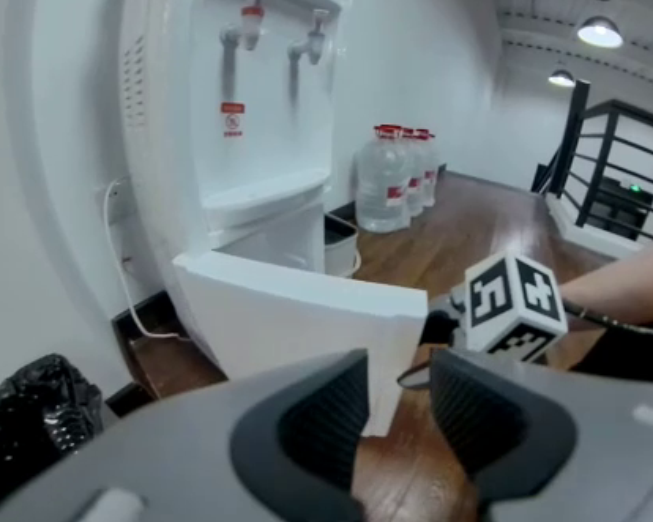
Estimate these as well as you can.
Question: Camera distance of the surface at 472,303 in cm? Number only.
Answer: 18.7

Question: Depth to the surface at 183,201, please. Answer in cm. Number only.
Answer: 24.3

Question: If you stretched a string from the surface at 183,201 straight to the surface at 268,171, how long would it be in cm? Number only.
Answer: 14.2

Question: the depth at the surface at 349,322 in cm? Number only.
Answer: 23.2

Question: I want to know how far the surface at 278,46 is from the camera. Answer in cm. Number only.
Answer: 25.7

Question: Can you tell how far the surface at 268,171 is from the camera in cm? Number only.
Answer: 34.6

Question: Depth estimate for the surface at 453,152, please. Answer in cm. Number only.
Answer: 216.6

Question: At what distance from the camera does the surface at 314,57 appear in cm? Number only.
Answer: 26.3

